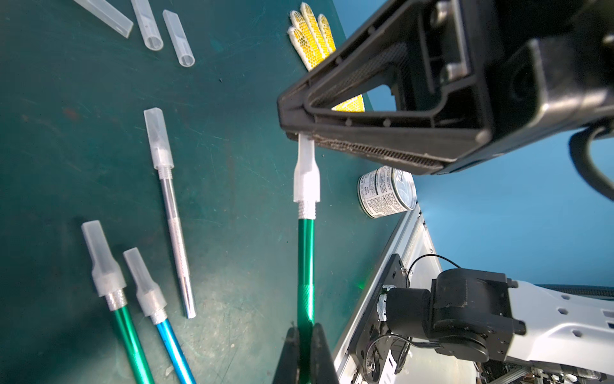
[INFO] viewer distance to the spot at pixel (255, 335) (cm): 18
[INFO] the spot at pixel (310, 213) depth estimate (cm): 9
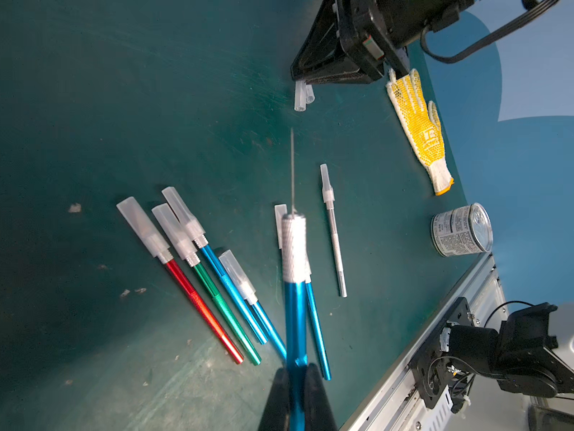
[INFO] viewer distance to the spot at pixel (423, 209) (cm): 39
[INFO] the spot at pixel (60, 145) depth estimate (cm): 16
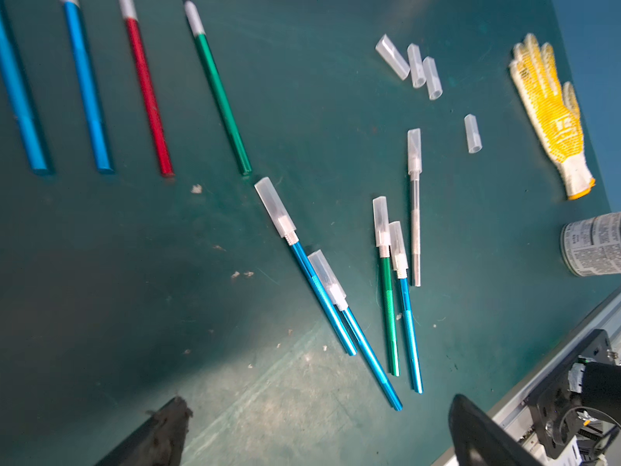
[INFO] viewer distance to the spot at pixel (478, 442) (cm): 7
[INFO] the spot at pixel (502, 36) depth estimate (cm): 34
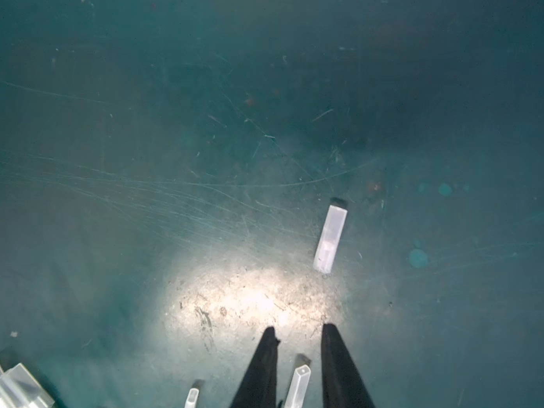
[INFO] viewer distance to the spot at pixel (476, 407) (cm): 19
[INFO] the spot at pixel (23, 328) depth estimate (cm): 22
